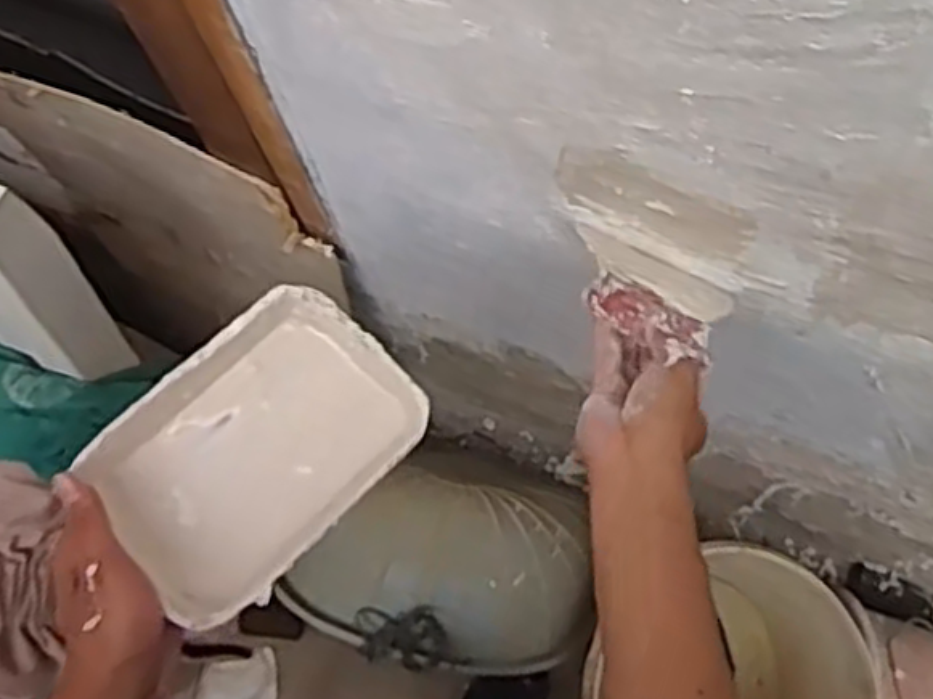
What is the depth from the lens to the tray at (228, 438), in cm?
58.4
